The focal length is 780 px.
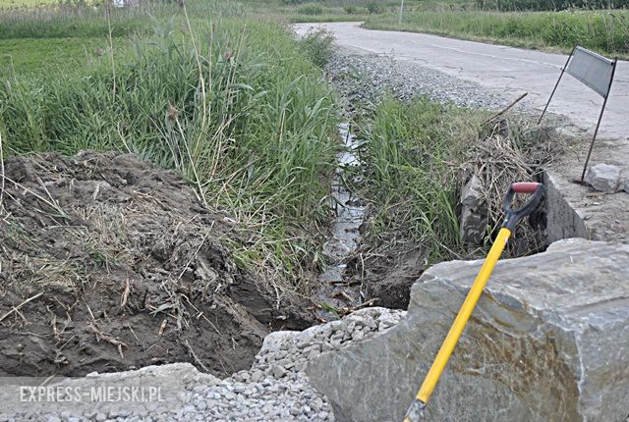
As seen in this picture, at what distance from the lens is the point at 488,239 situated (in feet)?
18.8

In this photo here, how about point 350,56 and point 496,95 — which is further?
point 350,56

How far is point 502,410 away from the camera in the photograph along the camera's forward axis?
2961 mm

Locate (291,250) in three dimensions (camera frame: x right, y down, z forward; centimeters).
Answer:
(-18, 32, 623)

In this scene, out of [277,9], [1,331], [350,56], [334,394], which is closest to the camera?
[334,394]

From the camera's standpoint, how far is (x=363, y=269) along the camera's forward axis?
6.34m

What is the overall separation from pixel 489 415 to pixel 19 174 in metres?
3.61

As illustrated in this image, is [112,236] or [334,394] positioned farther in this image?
[112,236]

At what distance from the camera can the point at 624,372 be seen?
284cm

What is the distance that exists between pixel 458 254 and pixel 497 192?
1.81ft

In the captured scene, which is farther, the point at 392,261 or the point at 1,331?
the point at 392,261

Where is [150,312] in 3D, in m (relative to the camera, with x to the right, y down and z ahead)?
(-0.95, 0.59, 4.53)

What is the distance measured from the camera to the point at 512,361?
291cm

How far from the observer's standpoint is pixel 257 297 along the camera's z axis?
17.3ft

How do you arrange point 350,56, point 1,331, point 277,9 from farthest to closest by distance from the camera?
point 277,9 > point 350,56 > point 1,331

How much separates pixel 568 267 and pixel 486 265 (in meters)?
0.39

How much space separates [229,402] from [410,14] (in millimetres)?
27354

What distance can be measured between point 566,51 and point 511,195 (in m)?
10.8

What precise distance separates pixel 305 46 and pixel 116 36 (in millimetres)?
3587

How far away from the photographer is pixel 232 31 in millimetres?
8312

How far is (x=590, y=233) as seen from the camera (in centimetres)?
456

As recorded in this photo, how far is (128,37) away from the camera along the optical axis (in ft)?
32.7

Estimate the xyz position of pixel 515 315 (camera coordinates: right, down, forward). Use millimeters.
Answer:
(736, 384, 2871)
